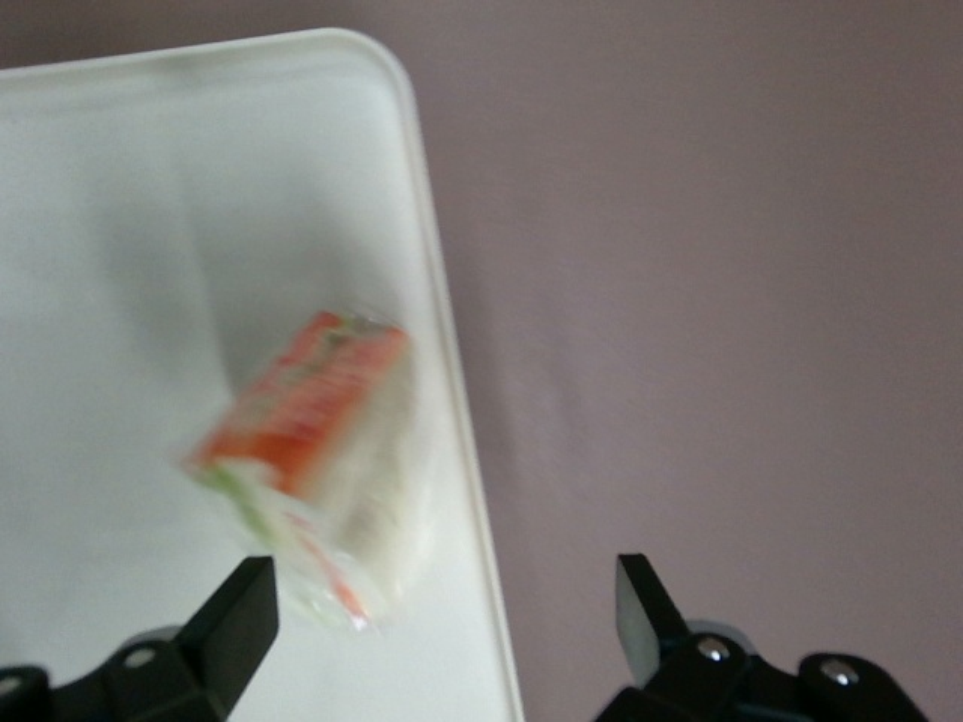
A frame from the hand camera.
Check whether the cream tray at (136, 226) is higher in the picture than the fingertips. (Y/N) Y.
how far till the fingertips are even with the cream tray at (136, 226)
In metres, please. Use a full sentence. Looking down the gripper's axis, the fingertips are behind the cream tray at (136, 226) by 0.120 metres.
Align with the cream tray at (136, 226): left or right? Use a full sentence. In this image, the cream tray at (136, 226) sits on the gripper's left.
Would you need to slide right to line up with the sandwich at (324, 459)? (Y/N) N
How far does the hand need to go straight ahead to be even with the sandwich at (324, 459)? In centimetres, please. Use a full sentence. In the pointing direction, the distance still to close between the jaws and the sandwich at (324, 459) is 3.7 centimetres.
